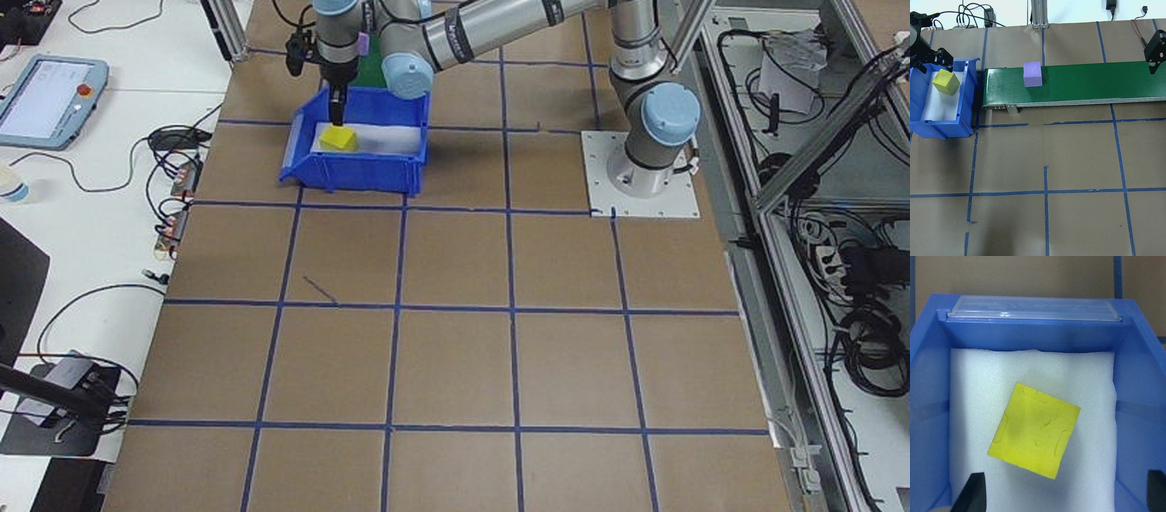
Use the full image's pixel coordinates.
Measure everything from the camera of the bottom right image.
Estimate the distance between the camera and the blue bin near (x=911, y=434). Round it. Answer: The blue bin near (x=911, y=434) sits about 19 cm away.
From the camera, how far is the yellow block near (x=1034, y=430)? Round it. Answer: Estimated at 21 cm.
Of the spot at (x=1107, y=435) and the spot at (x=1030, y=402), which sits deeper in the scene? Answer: The spot at (x=1107, y=435) is deeper.
